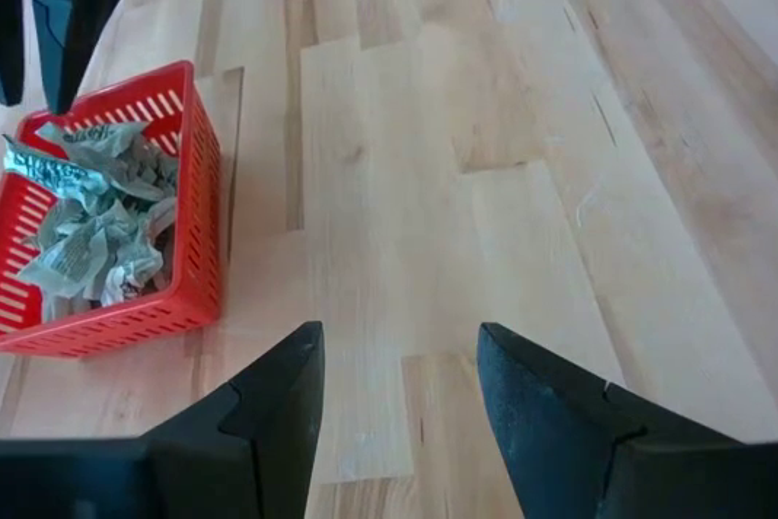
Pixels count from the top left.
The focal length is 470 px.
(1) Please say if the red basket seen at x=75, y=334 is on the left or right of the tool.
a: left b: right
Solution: a
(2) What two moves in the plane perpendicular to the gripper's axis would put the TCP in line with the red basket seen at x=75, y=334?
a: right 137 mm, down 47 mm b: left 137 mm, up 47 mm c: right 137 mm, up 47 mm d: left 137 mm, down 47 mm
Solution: d
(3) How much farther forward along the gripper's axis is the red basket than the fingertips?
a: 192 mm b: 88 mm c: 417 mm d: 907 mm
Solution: b
